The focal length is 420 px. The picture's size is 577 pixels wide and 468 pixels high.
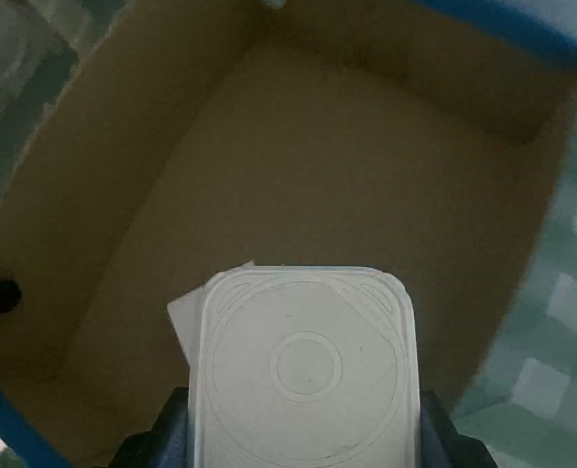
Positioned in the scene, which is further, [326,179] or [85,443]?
[326,179]

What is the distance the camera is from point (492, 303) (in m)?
0.16

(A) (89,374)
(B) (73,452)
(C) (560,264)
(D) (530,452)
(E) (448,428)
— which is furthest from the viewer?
(A) (89,374)

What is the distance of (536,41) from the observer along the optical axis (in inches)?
6.65

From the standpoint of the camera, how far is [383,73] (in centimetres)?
27.7

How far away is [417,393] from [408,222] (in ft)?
0.55

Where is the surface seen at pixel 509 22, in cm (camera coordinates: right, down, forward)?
(10.6, -11.0, 17.0)

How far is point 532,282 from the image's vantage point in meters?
0.23

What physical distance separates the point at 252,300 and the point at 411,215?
0.17 metres

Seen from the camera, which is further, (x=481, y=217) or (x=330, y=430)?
(x=481, y=217)

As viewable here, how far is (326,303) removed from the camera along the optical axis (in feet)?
0.37

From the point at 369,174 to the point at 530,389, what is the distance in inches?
6.75

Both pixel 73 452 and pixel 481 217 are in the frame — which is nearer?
pixel 73 452

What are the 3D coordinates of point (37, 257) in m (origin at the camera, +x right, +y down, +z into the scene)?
(-0.150, 0.009, 0.221)

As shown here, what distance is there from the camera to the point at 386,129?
0.902 ft

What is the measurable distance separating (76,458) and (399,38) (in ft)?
0.98

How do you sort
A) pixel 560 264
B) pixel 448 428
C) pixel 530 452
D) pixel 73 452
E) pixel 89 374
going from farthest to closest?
pixel 89 374 → pixel 560 264 → pixel 530 452 → pixel 73 452 → pixel 448 428

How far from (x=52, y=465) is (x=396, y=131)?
0.925 feet

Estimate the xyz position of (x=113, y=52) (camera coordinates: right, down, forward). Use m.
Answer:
(-0.097, -0.104, 0.206)

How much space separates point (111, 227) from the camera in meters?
0.28

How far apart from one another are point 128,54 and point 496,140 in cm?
23.9

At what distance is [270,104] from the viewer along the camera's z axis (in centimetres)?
29.6

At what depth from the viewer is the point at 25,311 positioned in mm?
225
